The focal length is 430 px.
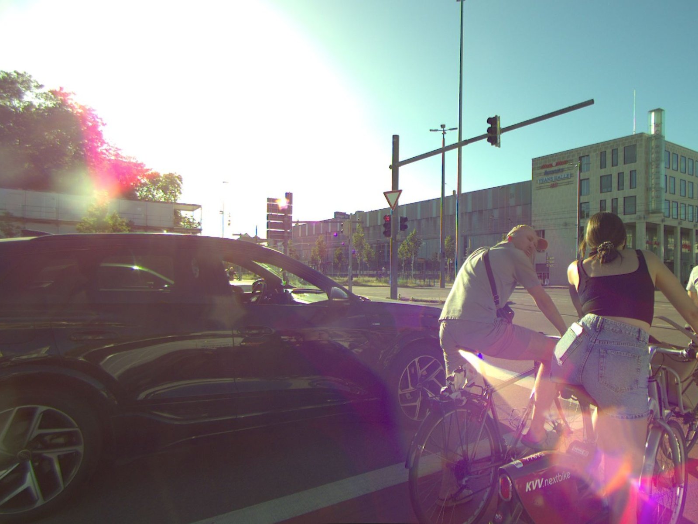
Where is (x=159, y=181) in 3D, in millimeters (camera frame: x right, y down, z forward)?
(-27868, -11413, 65209)

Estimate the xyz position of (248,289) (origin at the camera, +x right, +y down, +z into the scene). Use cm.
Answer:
(-107, 29, 469)

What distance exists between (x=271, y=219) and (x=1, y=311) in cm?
3110

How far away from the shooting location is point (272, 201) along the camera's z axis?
109 ft

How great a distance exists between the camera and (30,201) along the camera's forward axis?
41342mm

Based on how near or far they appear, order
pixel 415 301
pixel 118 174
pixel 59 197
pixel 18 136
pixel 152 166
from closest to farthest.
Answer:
pixel 415 301, pixel 59 197, pixel 18 136, pixel 118 174, pixel 152 166

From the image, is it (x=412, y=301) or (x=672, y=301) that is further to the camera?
(x=412, y=301)

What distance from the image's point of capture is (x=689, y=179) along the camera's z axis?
65423 millimetres

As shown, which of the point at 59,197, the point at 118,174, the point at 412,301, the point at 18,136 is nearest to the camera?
the point at 412,301

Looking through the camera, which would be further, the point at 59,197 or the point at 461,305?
the point at 59,197

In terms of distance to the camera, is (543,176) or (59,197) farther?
(543,176)

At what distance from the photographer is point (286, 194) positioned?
3368cm

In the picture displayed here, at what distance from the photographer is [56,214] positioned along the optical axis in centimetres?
4168

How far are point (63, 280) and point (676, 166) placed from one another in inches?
3199

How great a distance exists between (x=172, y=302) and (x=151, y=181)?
227ft

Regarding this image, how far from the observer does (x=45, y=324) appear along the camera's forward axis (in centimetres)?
263

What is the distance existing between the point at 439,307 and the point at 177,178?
72.3 meters

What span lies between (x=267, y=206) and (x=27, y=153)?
31.5 m

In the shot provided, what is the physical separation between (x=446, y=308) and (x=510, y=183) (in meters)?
79.9

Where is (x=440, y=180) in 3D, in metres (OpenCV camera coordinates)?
(8.78, -7.47, 40.37)

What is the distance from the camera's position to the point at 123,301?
110 inches

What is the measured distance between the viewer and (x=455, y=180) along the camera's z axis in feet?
64.2

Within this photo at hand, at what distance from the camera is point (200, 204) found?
160 feet
